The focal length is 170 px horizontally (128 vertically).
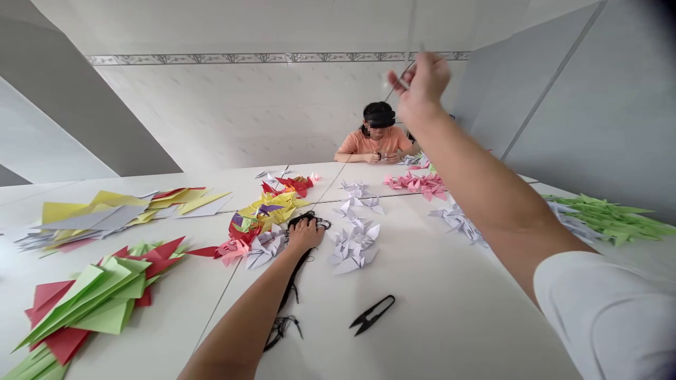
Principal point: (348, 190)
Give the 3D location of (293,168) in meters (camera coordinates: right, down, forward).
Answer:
(-0.364, -0.192, 1.106)

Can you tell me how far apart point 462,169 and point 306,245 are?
0.388m

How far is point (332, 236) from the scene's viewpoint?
1.469 feet

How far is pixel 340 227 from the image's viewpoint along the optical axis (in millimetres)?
544

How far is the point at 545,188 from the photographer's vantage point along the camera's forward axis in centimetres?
70.5

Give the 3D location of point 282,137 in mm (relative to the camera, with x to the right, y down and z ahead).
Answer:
(-791, -837, 1979)

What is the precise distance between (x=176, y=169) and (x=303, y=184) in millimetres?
1813

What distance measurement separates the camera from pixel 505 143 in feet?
4.806

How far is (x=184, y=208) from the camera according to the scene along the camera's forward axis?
0.704 meters

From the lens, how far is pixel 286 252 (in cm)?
36.4

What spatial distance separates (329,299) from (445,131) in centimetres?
44.0

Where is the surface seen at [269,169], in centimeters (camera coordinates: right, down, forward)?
(-52.0, -18.1, 109.3)

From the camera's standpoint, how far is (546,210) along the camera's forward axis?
192mm

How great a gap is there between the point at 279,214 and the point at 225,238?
0.179m

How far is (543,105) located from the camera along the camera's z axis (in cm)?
111.2

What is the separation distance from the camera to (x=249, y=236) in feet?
1.512

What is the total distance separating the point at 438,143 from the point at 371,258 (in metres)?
0.368

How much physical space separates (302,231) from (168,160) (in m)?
1.999
